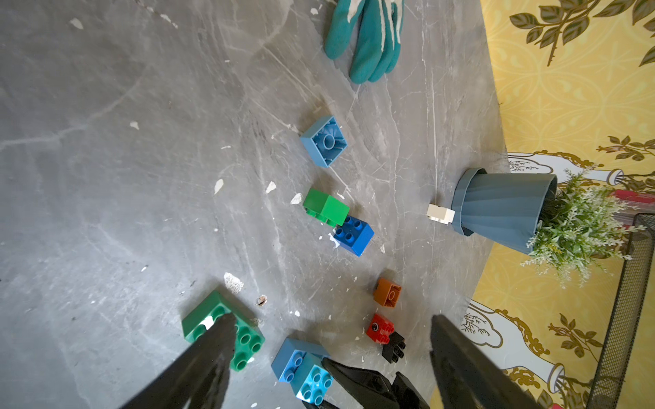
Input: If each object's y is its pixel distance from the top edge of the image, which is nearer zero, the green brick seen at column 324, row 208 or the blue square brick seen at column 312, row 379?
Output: the green brick
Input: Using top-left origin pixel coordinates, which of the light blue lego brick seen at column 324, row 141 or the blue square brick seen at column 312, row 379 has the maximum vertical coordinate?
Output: the blue square brick
